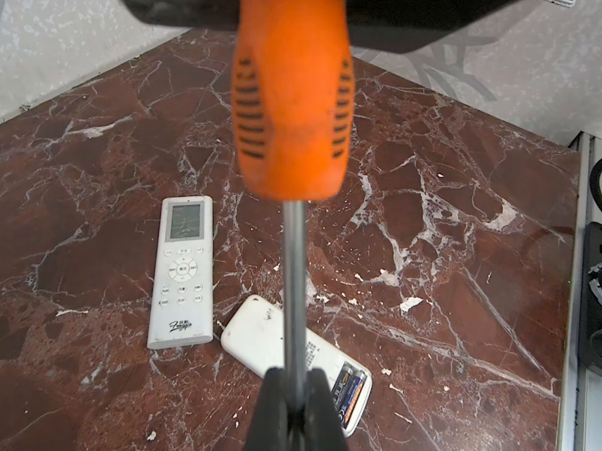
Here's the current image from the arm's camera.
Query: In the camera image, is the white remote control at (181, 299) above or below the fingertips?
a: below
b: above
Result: b
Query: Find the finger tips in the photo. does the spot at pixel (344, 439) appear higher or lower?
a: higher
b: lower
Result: b
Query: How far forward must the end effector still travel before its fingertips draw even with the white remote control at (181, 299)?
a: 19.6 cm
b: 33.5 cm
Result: a
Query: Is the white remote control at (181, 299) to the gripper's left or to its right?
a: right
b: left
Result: b
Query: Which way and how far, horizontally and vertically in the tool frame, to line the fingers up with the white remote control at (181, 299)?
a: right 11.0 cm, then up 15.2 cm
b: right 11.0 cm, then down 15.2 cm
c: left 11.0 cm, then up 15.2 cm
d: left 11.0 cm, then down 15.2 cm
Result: d
